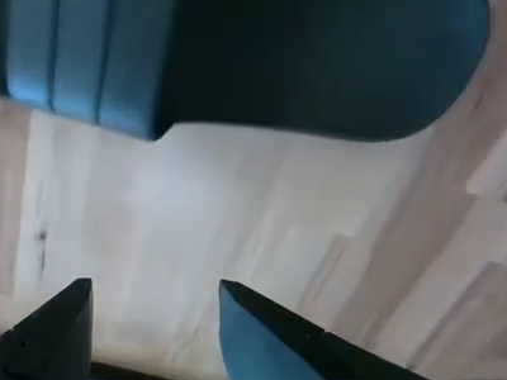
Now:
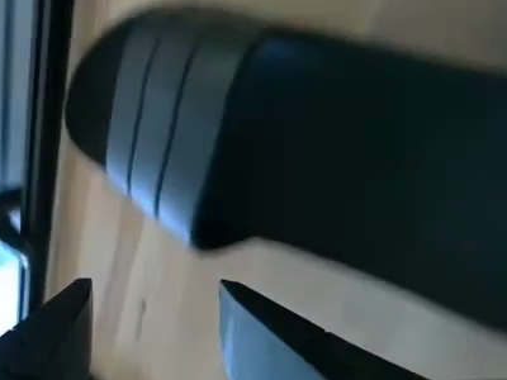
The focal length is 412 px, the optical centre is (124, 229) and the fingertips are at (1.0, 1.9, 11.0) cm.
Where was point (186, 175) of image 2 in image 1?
[138, 70]
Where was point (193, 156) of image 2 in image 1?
[144, 49]
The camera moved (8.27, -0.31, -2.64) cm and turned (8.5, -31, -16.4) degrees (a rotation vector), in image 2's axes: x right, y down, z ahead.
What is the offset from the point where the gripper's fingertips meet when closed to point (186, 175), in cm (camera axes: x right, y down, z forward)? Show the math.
In image 1: (138, 70)
Lens distortion: small
With the camera's turn undone = (138, 70) rotated by (-8.5, 31, 16.4) degrees = (429, 159)
Parallax in x = 429 - 186 = 243 px
Pixels from centre = 429 - 124 = 305 px
Depth = (focal length · move right - pixels from centre · move ahead) / parallax = (412 · 8.27 - 305 · (-2.64)) / 243 = (3407.24 - (-805.2)) / 243 = 4212.44 / 243 = 17.3 cm
Right of the camera = (x - centre x) · depth / focal length = (186 - 124) · 17.3 / 412 = 2.6 cm
Down from the camera = (y - centre y) · depth / focal length = (175 - 229) · 17.3 / 412 = -2.3 cm
From the fingertips = (right, down, depth) - fingertips = (2.6, -2.3, 17.3) - (1.0, 1.9, 11.0) = (1.6, -4.2, 6.3) cm
Is that point where the fingertips would close? no
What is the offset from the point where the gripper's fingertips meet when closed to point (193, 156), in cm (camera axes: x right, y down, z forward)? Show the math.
In image 1: (144, 49)
Lens distortion: small
With the camera's turn undone = (144, 49) rotated by (-8.5, 31, 16.4) degrees = (443, 137)
Parallax in x = 443 - 193 = 250 px
Pixels from centre = 443 - 124 = 319 px
Depth = (focal length · move right - pixels from centre · move ahead) / parallax = (412 · 8.27 - 319 · (-2.64)) / 250 = (3407.24 - (-842.16)) / 250 = 4249.4 / 250 = 17.0 cm
Right of the camera = (x - centre x) · depth / focal length = (193 - 124) · 17.0 / 412 = 2.8 cm
Down from the camera = (y - centre y) · depth / focal length = (156 - 229) · 17.0 / 412 = -3.0 cm
From the fingertips = (right, down, depth) - fingertips = (2.8, -3.0, 17.0) - (1.0, 1.9, 11.0) = (1.8, -4.9, 6.0) cm
Is that point where the fingertips would close? no
